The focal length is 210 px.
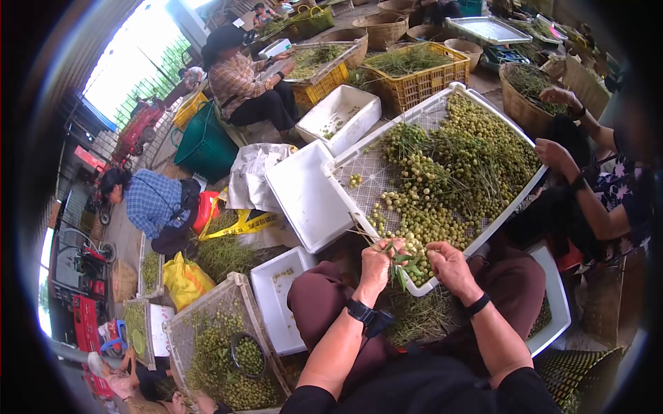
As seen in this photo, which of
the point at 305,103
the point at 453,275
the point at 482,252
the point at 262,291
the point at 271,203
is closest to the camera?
the point at 453,275

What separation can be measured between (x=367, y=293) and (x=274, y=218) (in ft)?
2.893

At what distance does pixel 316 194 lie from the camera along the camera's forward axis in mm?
1061

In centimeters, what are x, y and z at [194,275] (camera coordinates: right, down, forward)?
(-86.7, 32.8, 95.9)

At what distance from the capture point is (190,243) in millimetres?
1095

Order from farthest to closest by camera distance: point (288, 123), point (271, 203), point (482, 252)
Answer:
point (288, 123)
point (271, 203)
point (482, 252)

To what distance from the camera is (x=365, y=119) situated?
44.41 inches

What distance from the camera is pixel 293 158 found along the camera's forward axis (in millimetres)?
1013

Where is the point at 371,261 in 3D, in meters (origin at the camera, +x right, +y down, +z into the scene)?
(0.056, 0.094, 0.454)

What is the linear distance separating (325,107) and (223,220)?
0.945 metres

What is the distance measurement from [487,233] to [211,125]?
1.761 meters

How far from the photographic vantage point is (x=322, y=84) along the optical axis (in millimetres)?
1303

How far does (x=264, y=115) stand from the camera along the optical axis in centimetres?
126.1

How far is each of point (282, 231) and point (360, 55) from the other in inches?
63.23

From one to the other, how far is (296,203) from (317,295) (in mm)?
685

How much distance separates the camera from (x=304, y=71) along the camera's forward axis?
3.962 feet

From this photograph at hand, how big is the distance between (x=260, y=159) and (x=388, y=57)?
98.0cm

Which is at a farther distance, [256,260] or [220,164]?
[220,164]

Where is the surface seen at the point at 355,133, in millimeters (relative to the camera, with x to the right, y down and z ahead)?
(56, -488, 1161)

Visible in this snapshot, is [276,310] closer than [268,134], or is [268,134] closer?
[276,310]

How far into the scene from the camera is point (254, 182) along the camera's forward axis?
3.298ft

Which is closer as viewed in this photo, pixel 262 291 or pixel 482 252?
pixel 482 252

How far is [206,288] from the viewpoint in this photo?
3.227ft
